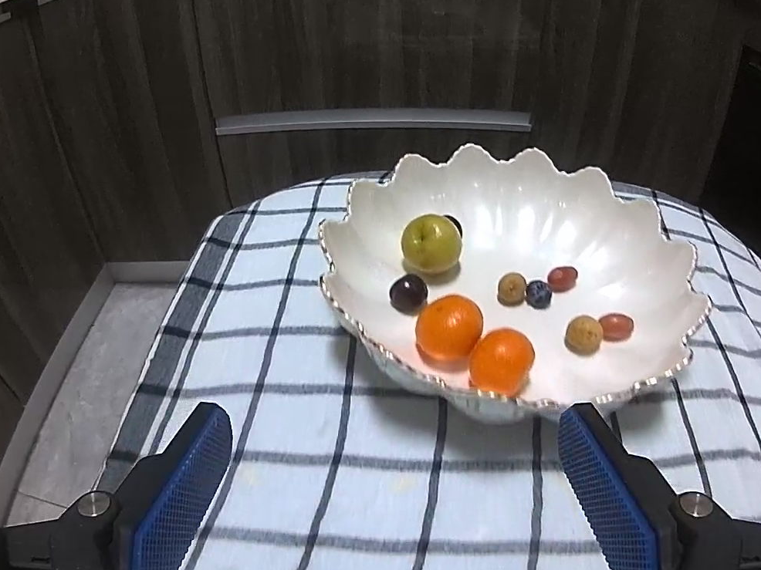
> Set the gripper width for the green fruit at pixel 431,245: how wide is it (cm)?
roughly 4.5cm
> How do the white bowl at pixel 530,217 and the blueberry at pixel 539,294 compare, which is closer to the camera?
the blueberry
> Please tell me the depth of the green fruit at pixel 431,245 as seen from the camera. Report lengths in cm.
roughly 35.9cm
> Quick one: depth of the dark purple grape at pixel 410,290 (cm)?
roughly 34.4cm
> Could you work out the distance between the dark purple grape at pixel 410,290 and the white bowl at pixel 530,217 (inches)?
roughly 6.0in
